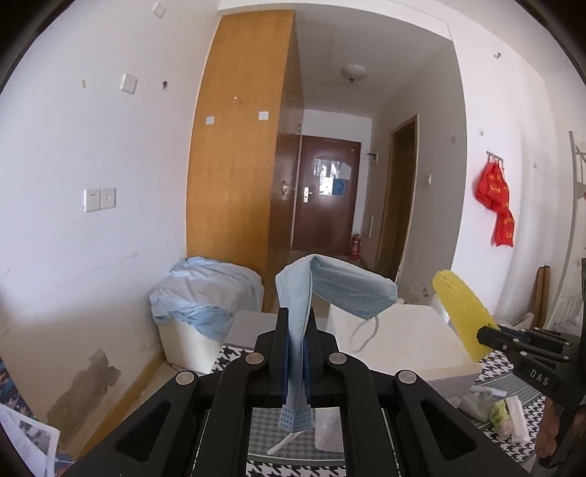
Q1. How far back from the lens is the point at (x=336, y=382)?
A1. 0.066m.

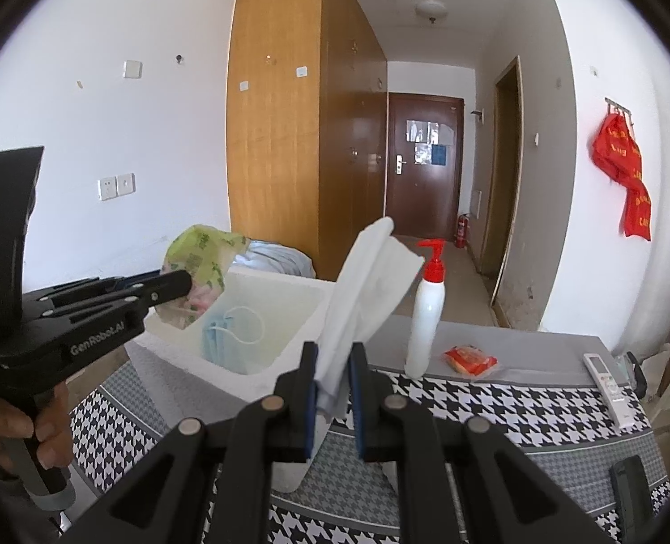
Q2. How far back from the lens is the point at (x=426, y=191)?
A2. 3.495m.

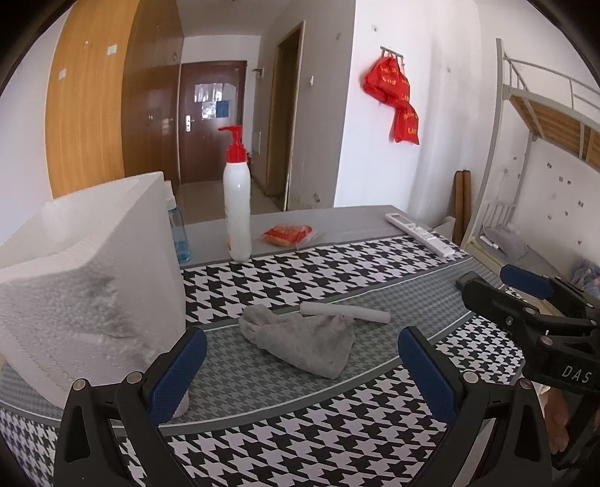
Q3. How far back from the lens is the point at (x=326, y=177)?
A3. 1.475m.

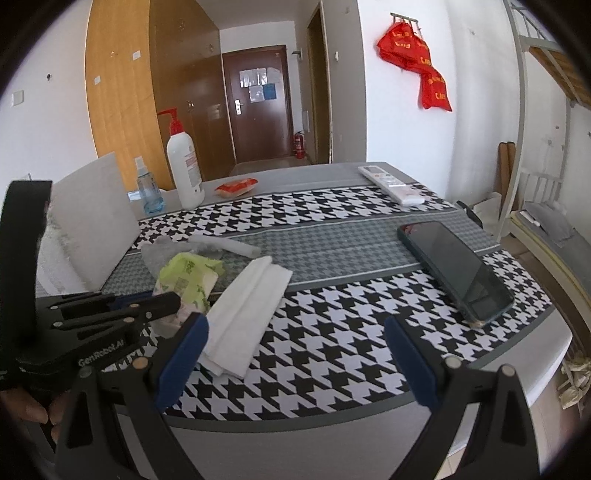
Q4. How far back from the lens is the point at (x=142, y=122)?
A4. 1.021m.

